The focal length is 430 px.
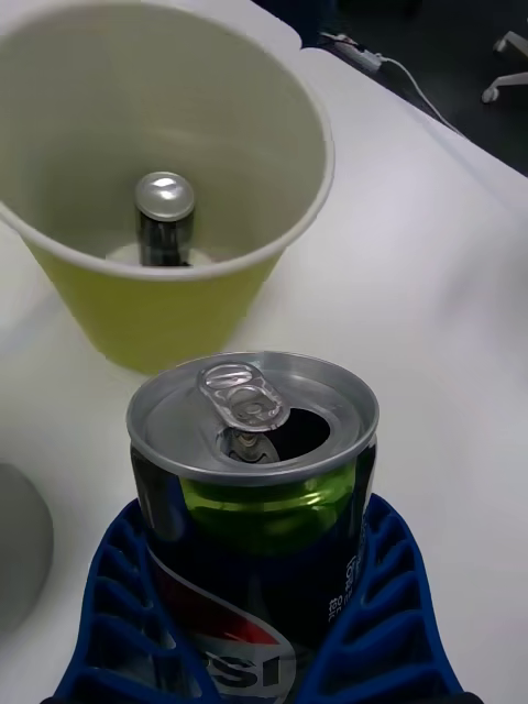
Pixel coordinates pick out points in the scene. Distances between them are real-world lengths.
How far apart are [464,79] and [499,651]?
2.34 meters

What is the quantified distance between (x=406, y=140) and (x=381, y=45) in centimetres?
177.9

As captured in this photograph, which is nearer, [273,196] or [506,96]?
[273,196]

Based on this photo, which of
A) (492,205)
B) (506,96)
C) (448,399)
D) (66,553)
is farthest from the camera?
(506,96)

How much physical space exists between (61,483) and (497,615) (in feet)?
1.39

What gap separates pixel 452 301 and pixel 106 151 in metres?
0.41

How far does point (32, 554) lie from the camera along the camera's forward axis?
343 mm

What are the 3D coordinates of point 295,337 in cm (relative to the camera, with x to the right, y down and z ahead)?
(3.5, -1.8, 46.7)

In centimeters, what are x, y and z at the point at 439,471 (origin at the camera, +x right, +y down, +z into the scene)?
(18.4, 12.2, 44.7)

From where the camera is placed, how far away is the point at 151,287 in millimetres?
218

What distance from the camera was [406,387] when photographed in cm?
47.3

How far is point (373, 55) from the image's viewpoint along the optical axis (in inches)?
73.92

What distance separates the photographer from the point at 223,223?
41.6 cm

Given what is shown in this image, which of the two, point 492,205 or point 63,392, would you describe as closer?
point 63,392

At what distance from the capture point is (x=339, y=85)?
62.9 cm

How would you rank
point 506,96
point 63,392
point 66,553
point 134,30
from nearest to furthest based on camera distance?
point 134,30, point 66,553, point 63,392, point 506,96

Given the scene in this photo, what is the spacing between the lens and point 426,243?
1.813 ft

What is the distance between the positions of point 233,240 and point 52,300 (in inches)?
7.44

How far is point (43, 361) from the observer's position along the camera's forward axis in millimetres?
403

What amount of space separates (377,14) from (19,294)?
7.806 feet

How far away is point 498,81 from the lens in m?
1.95

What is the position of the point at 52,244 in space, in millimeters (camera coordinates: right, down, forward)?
(-96, -50, 197)

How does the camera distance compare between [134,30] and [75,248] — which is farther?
[75,248]
